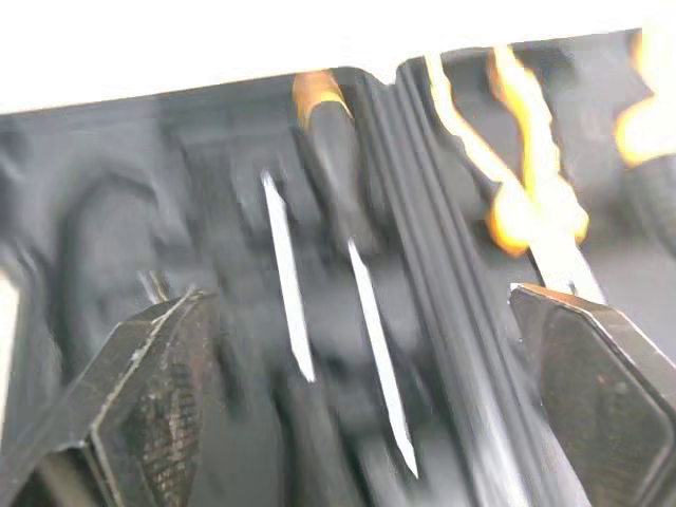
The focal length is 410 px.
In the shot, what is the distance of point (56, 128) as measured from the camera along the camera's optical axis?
0.185 meters

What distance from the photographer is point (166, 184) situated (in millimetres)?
180

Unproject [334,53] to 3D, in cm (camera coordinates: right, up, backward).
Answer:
(-0.2, 11.4, -23.7)

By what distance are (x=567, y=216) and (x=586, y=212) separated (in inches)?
0.43

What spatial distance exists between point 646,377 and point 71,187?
8.02 inches

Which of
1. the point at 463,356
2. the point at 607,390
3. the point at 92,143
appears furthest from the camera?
the point at 92,143

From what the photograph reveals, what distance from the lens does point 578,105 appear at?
0.194m

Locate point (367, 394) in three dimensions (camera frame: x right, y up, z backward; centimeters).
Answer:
(1.1, -5.1, -14.8)

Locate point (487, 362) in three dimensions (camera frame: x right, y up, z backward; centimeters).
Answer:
(5.3, -3.9, -14.6)

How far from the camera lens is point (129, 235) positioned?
6.91 inches

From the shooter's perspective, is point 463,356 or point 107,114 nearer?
point 463,356

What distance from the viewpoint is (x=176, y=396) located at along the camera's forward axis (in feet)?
0.228

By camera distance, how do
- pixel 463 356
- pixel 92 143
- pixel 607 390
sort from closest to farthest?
1. pixel 607 390
2. pixel 463 356
3. pixel 92 143

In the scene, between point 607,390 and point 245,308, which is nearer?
point 607,390

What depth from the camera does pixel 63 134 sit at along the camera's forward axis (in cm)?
18.6

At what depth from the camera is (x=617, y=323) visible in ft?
0.225

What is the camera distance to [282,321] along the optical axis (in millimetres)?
158

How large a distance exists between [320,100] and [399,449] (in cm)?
14.8

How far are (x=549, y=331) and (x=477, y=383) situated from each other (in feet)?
0.225

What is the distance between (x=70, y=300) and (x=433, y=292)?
0.453 feet

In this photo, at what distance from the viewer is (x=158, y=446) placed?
2.46 inches

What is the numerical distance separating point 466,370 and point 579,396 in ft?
0.246

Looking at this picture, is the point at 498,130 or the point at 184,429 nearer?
the point at 184,429
